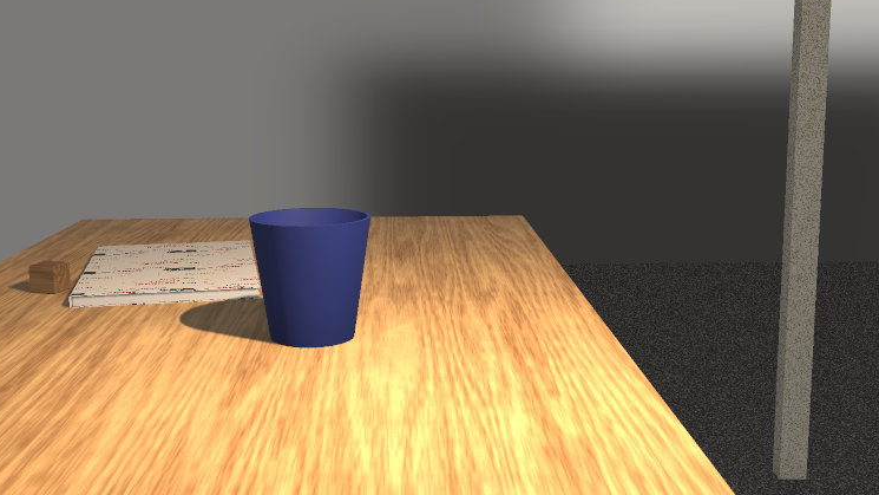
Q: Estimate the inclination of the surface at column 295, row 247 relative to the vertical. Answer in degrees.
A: 9°
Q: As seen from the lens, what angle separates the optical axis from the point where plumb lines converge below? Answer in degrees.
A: 79°
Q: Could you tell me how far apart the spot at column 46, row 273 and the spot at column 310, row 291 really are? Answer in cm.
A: 32 cm
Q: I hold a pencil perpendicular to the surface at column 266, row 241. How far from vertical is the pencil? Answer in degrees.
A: 81°
